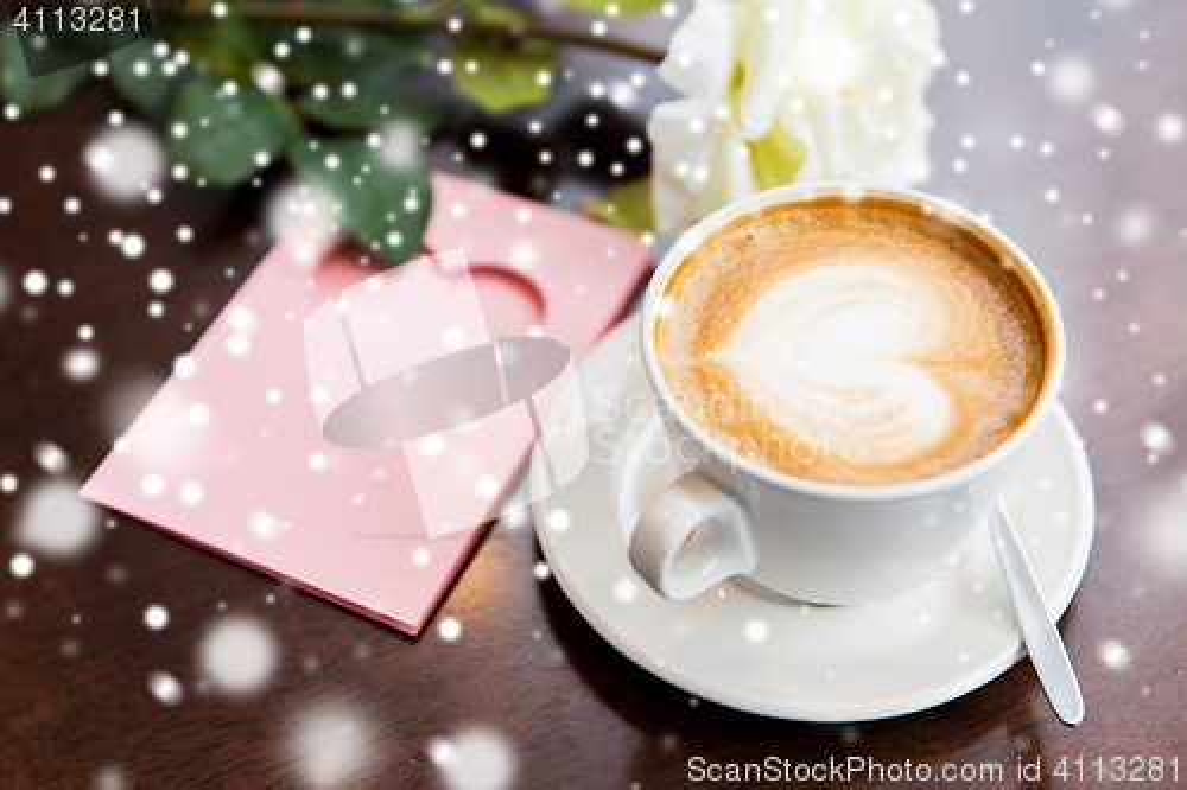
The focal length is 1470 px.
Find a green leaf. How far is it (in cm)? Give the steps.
Location: (345, 55)
Opposite edges: (267, 48), (430, 55)
Size in pixels = √((430 − 267)² + (55 − 48)²) = 163 px
Actual size ≈ 5.8 cm
Depth = focal length × actual size ÷ size in pixels = 1470 × 5.8 ÷ 163 = 52.3 cm
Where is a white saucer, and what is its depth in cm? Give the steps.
Location: (786, 632)
Opposite edges: (540, 532), (1062, 613)
Size in pixels = √((1062 − 540)² + (613 − 532)²) = 528 px
Actual size ≈ 14.2 cm
Depth = focal length × actual size ÷ size in pixels = 1470 × 14.2 ÷ 528 = 39.5 cm
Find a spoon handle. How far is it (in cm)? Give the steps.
Location: (1036, 622)
Opposite edges: (993, 506), (1074, 724)
Size in pixels = √((1074 − 993)² + (724 − 506)²) = 233 px
Actual size ≈ 6.0 cm
Depth = focal length × actual size ÷ size in pixels = 1470 × 6.0 ÷ 233 = 37.9 cm
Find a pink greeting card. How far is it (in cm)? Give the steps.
Location: (338, 487)
Opposite edges: (176, 534), (618, 231)
Size in pixels = √((618 − 176)² + (534 − 231)²) = 536 px
Actual size ≈ 16.7 cm
Depth = focal length × actual size ÷ size in pixels = 1470 × 16.7 ÷ 536 = 45.8 cm
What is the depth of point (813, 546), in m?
0.373
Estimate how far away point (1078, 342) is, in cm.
46.3
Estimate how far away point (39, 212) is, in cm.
52.0
